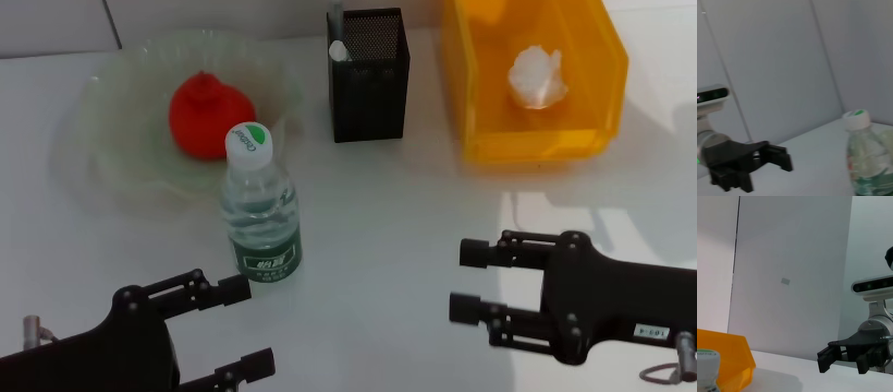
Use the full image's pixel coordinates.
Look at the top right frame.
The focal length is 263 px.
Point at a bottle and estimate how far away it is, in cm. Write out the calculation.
Pixel: (867, 161)
Edges: (847, 161), (888, 150)
Size in pixels = sqrt((888 - 847)^2 + (161 - 150)^2) = 42 px
Physical size ≈ 5.2 cm
Distance = focal length * physical size / size in pixels = 263 * 5.2 / 42 = 32.6 cm
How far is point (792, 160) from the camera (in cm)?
71.3
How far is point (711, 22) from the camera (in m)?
0.809
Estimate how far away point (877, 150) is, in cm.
32.2
